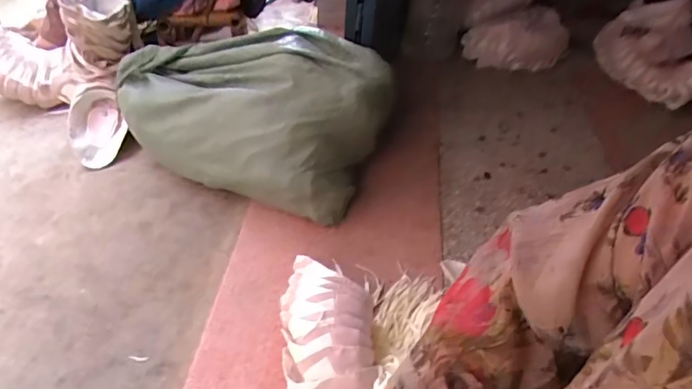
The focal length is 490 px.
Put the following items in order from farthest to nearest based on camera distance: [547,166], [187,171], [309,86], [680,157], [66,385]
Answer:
[547,166] → [187,171] → [309,86] → [66,385] → [680,157]

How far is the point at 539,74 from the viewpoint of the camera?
1921 millimetres

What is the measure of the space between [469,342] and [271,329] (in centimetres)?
77.1

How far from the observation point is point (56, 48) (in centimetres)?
164.1

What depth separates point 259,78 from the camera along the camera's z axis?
119.5 centimetres

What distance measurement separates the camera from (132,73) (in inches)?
52.24

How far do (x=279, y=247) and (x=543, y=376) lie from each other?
0.940 metres

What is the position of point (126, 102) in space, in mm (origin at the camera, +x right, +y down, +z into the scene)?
(-593, -248, 1314)

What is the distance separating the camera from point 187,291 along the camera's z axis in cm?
113.2

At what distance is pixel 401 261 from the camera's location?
119.2cm

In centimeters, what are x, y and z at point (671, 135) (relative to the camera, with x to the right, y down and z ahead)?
(106.9, -19.5, 160.0)

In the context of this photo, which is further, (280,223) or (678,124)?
(678,124)

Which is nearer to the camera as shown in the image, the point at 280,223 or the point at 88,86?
the point at 280,223

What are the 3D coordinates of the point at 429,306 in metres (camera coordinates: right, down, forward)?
(0.184, 0.248, 1.079)

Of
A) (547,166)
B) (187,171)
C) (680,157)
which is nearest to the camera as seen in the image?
(680,157)

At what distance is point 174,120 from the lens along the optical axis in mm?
1249

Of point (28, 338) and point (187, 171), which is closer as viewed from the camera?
point (28, 338)

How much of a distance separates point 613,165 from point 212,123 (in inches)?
46.78

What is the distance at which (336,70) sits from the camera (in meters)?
1.202

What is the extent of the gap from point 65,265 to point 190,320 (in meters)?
0.369

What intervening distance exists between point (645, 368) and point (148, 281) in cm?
110.0

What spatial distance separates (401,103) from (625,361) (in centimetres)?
119.9

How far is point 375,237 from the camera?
124.3 cm
